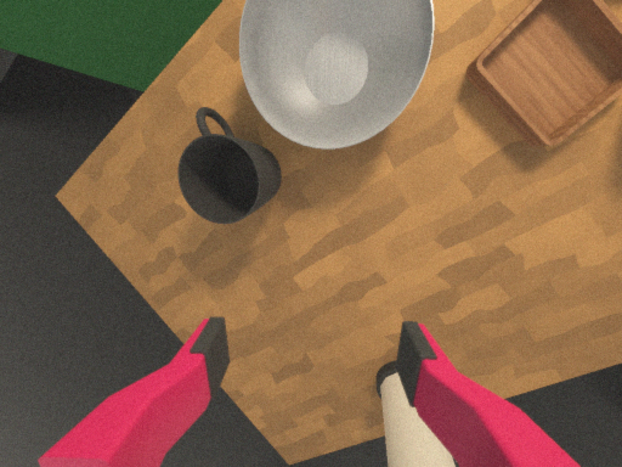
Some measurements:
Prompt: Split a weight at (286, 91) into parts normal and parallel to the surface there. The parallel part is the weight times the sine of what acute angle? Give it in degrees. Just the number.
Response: 42

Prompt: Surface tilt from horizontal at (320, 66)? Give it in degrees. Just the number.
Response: 0

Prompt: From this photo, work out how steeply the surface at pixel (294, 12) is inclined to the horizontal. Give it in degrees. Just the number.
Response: 44

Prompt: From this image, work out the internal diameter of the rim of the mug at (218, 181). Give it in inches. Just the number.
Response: 3.7

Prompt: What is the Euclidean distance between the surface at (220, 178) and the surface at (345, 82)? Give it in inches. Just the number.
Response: 8.3

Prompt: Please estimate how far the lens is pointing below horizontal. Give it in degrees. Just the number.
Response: 70

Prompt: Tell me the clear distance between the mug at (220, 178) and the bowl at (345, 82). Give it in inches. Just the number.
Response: 1.3

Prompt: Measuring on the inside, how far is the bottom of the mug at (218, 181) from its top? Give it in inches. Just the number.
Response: 3.8

